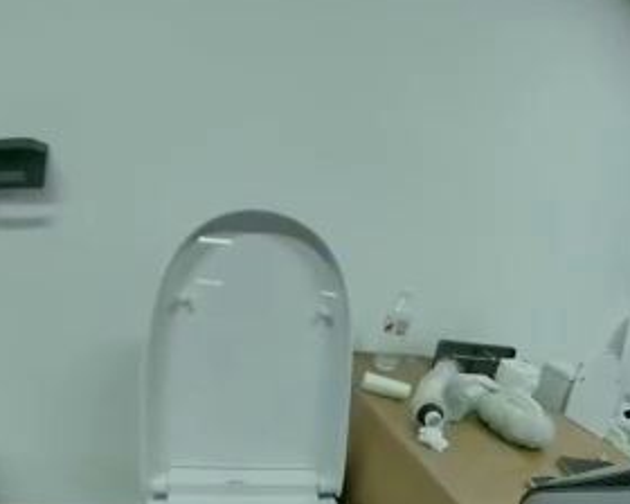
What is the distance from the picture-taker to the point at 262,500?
507 mm

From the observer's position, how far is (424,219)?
3.144 ft

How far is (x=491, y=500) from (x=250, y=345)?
47.4 centimetres

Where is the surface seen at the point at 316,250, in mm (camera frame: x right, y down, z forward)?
(2, -3, 642)

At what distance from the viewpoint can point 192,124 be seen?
0.80 meters

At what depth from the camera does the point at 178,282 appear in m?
0.58

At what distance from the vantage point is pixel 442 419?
0.52 meters

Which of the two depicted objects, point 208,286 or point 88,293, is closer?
point 208,286

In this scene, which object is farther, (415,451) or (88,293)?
(88,293)

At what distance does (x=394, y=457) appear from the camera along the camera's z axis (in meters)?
0.47

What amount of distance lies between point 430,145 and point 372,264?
1.220 feet

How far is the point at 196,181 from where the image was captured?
2.640ft

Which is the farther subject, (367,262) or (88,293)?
(367,262)

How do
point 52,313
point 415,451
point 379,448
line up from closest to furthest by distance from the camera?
point 415,451 → point 379,448 → point 52,313

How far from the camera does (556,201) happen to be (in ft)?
3.58

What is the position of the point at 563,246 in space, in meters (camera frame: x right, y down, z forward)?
(0.907, -0.083, 1.116)

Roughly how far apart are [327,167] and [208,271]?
0.43 m

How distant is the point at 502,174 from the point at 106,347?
1.21 metres

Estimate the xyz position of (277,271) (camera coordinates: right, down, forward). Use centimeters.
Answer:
(-6.7, 3.3, 62.7)

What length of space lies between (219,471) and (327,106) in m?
0.86

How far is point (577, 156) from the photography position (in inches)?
43.73

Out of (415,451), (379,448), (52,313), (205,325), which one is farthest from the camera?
(52,313)

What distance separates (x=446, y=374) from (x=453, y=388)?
0.10m
